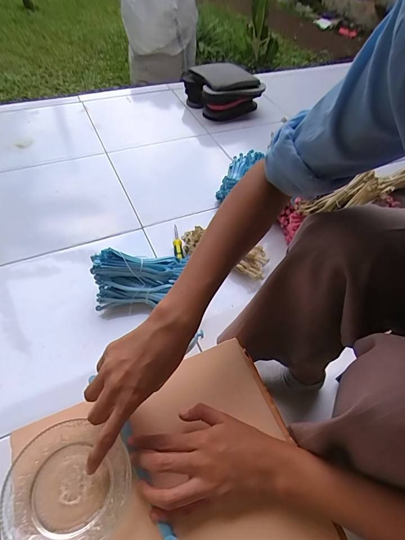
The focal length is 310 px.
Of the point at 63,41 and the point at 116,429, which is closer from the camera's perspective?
the point at 116,429

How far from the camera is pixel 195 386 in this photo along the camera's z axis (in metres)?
0.39

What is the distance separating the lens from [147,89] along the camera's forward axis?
1.30m

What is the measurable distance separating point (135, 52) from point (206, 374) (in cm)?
153.1

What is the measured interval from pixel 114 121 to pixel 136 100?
0.13m

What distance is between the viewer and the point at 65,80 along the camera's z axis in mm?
1869

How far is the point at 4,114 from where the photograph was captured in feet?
3.77

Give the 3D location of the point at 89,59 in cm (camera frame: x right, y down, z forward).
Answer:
(-75.0, -139.7, 209.2)

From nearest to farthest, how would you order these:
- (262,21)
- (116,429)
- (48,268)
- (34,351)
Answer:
(116,429) → (34,351) → (48,268) → (262,21)

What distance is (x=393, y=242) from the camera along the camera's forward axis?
0.31 metres

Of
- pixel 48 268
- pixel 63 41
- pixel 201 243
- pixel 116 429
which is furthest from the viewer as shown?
pixel 63 41

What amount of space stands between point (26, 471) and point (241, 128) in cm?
126.1

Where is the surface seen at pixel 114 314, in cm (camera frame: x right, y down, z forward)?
(-19.7, 9.9, 70.4)

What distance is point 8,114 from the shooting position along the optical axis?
3.772 feet

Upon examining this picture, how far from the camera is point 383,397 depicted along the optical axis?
23.4 cm

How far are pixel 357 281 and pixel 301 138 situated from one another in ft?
0.49

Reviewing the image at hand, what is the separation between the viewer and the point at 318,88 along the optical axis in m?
1.52

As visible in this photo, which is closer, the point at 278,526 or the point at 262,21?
the point at 278,526

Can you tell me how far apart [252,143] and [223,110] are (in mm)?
227

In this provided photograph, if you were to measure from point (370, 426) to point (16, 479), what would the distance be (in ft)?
1.07

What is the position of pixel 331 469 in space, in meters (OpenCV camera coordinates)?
(0.119, 0.184, 0.289)

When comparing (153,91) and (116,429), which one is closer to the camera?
(116,429)

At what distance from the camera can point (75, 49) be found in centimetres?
208.9
